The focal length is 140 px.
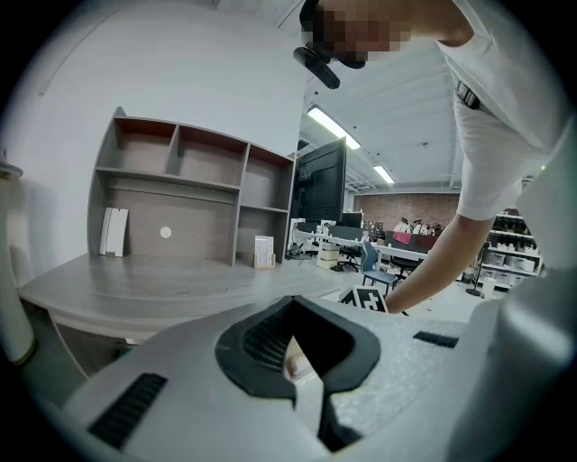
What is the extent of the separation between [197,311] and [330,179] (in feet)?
3.782

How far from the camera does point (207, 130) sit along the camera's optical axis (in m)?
0.433

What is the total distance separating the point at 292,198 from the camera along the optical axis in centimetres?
145.0

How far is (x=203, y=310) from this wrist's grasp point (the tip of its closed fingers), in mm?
276

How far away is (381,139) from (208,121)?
3.186 meters

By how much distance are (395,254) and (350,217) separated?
3.690 feet

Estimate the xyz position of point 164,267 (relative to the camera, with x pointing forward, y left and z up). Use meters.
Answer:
(0.393, 0.466, -0.145)

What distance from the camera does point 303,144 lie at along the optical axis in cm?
136.2

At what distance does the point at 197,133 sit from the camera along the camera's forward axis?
43.7 centimetres

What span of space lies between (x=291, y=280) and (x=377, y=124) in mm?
2977

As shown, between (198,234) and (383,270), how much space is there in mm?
3362

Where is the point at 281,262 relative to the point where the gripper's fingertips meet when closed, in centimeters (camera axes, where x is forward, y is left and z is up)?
(60.0, 4.7, -12.4)

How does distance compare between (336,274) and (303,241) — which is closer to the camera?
(336,274)

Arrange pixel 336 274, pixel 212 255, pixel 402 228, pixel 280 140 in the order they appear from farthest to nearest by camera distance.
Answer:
pixel 336 274 → pixel 402 228 → pixel 280 140 → pixel 212 255

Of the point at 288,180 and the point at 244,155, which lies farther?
the point at 288,180

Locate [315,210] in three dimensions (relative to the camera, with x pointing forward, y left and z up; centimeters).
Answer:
(119.1, -23.3, 16.3)

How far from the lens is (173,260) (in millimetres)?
475

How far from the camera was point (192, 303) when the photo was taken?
0.260 metres

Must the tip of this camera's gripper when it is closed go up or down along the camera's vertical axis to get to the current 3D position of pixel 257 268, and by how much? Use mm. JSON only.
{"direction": "down", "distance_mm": 122}

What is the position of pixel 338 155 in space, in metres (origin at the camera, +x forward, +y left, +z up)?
(0.991, -0.402, 0.597)

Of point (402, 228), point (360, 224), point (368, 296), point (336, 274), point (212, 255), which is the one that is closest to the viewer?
point (368, 296)

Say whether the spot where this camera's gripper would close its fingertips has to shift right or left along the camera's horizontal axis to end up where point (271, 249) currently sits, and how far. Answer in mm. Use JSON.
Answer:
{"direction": "left", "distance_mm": 91}

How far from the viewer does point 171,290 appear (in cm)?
28.4

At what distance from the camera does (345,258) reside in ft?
12.467

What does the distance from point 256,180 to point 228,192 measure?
0.575ft

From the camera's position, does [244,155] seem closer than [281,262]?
Yes

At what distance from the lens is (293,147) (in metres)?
0.817
